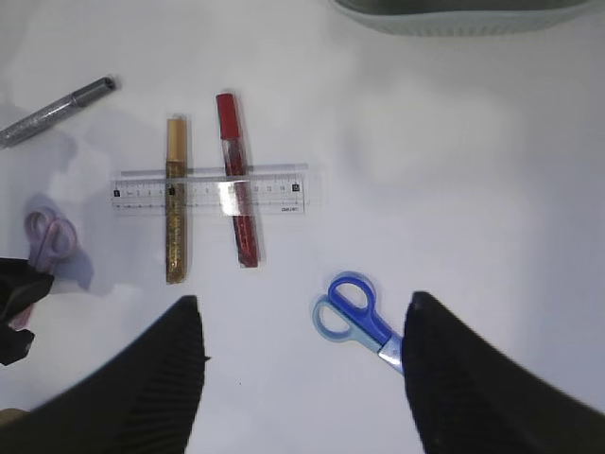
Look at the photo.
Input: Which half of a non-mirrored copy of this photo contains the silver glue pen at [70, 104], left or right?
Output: Left.
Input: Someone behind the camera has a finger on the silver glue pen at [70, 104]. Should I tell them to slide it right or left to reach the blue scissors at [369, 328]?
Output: Right.
